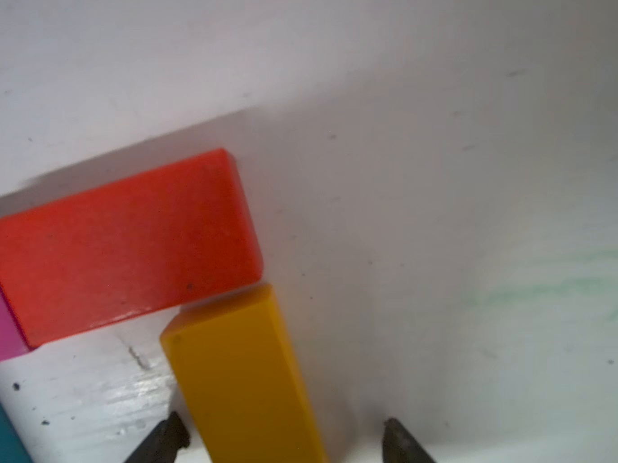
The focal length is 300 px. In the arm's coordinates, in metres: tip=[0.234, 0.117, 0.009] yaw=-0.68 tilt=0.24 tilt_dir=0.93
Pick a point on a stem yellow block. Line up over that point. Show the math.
Stem yellow block: at (226, 347)
Going straight down, the gripper lands at: (273, 436)
Offset right in the picture ≈ -0.011 m
Offset up in the picture ≈ 0.036 m
Picture right, in the arm's axes = (cos(yaw), sin(yaw)) = (cos(-0.68), sin(-0.68)) = (0.778, -0.629)
Picture up, in the arm's axes = (-sin(yaw), cos(yaw)) = (0.629, 0.778)
Move = offset right × picture right + offset up × picture up = -0.011 × (0.778, -0.629) + 0.036 × (0.629, 0.778) = (0.014, 0.035) m
Target = tip + move = (0.234, 0.117) + (0.014, 0.035) = (0.248, 0.152) m
Length of the move = √(0.014² + 0.035²) = 0.038 m
Lined up to begin with (within 0.02 m)? 0.038 ≥ 0.02, so no
